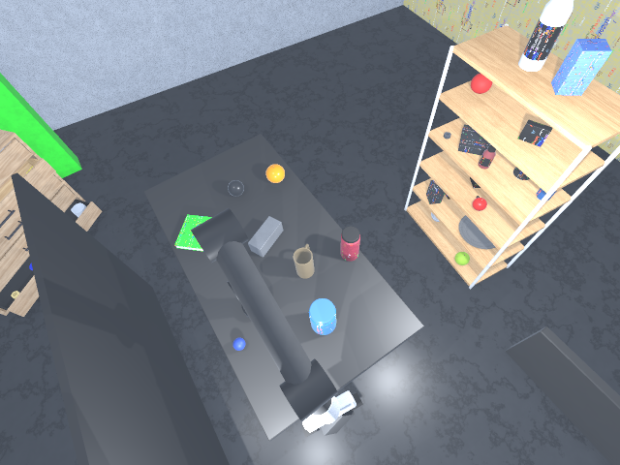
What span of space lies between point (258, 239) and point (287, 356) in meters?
0.642

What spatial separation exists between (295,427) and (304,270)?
2.904ft

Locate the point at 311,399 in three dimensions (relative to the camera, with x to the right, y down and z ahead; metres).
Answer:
(0.003, 0.319, 0.664)

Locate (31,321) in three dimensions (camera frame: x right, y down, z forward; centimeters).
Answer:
(-158.3, 50.4, 197.9)

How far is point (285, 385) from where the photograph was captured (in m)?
0.686

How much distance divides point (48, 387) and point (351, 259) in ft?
5.661

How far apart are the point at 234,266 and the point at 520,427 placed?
160.3 centimetres

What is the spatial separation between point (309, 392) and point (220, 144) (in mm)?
2272

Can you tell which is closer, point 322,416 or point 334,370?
point 322,416

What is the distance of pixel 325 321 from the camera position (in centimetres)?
102.8

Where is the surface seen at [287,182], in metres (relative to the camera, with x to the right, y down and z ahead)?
(-0.097, -0.212, 1.477)

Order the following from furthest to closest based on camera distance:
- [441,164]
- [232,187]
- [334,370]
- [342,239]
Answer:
[441,164] → [232,187] → [342,239] → [334,370]

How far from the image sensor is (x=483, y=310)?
183.4cm

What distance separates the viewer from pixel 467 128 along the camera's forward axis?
5.241 feet

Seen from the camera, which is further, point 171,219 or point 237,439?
point 237,439

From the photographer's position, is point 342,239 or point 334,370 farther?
point 342,239

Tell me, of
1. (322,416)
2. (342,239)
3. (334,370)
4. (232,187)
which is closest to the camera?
(322,416)

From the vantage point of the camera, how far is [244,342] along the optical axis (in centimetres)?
111.3

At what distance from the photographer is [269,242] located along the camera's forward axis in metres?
1.291

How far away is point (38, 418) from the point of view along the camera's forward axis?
67.36 inches

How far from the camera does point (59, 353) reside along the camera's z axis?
0.846 m

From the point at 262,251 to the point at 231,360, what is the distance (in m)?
0.382

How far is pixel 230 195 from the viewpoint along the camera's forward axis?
1463 mm
